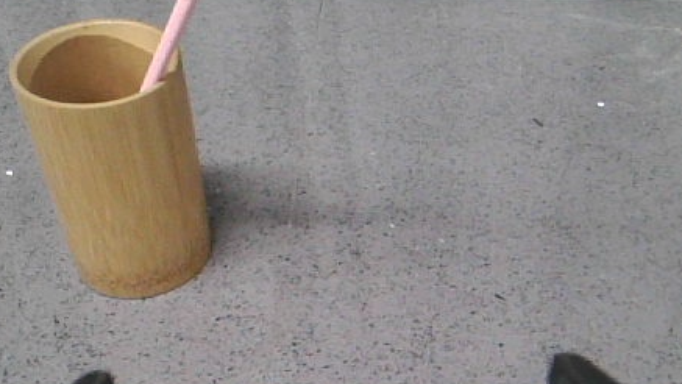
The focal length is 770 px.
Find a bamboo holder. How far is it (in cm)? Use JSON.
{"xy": [117, 150], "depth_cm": 35.2}
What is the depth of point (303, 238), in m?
0.460
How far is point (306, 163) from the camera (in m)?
0.515
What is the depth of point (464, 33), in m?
0.639
